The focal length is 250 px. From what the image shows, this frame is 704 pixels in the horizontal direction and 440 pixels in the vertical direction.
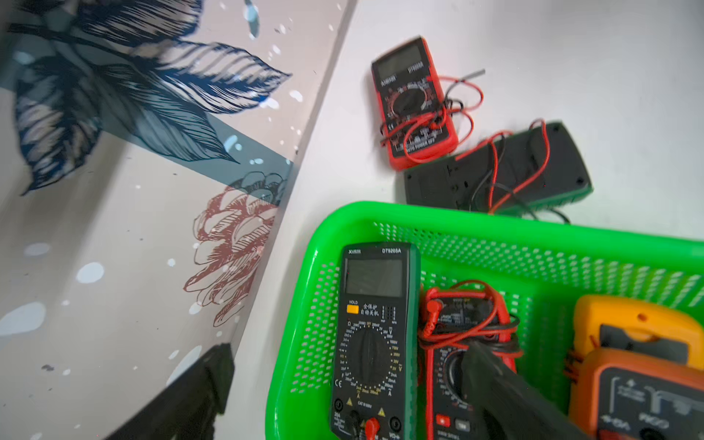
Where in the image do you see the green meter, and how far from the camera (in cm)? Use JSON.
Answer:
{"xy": [376, 335], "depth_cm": 23.3}

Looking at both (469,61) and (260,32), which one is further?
(260,32)

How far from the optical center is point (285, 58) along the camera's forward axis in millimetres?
454

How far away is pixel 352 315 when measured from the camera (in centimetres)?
25.1

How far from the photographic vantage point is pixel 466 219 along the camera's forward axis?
0.207m

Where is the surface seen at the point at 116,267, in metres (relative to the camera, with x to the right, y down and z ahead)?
(-0.290, 0.062, 0.309)

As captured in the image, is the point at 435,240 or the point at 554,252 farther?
the point at 435,240

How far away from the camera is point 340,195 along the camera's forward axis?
0.392m

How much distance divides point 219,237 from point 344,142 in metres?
0.255

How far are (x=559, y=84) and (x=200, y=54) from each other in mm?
462

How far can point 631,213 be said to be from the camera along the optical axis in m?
0.232

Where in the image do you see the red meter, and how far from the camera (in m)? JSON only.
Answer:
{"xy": [413, 106], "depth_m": 0.331}

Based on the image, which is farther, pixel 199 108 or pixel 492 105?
pixel 199 108

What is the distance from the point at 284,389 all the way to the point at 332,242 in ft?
0.483

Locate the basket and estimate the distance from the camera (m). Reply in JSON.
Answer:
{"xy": [495, 228], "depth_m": 0.196}

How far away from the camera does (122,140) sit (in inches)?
11.59

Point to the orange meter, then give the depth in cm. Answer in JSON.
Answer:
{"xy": [640, 392], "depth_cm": 14.6}

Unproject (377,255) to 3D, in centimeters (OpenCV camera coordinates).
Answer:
(3.1, 4.0, 25.8)

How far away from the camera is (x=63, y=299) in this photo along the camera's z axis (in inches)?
10.87

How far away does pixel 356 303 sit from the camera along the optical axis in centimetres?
25.4

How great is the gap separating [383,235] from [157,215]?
305 millimetres
